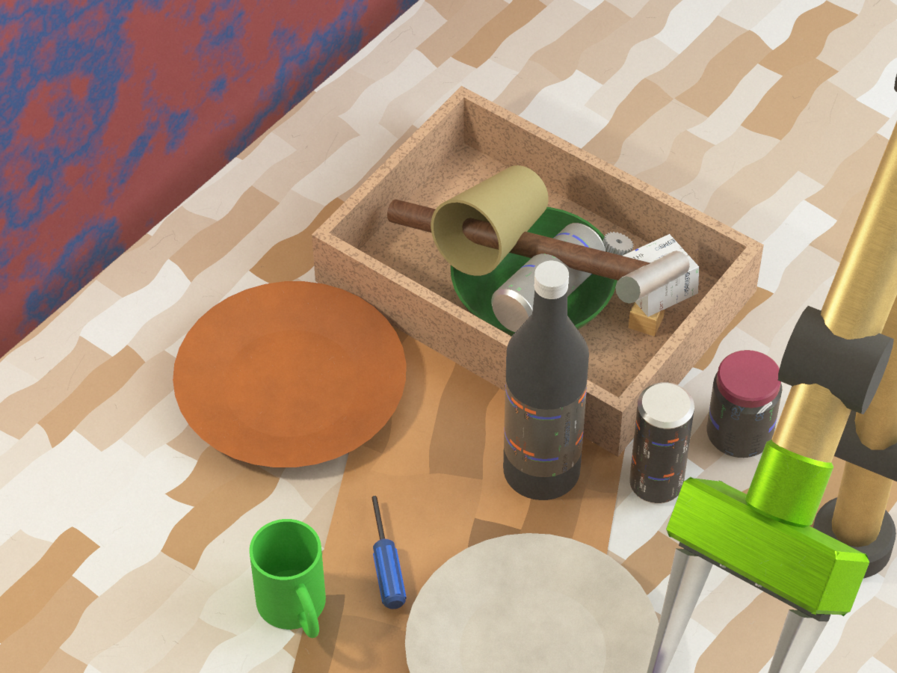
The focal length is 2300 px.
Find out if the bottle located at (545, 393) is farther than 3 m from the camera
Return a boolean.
False
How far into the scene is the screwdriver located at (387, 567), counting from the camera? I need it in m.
Roughly 2.17 m
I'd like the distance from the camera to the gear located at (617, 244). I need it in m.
Roughly 2.36 m
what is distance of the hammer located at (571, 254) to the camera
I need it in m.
Roughly 2.29 m
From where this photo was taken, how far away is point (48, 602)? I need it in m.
Roughly 2.17 m
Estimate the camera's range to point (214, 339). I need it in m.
Roughly 2.34 m
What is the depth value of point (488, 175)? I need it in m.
Roughly 2.49 m
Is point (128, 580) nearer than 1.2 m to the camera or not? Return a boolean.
False
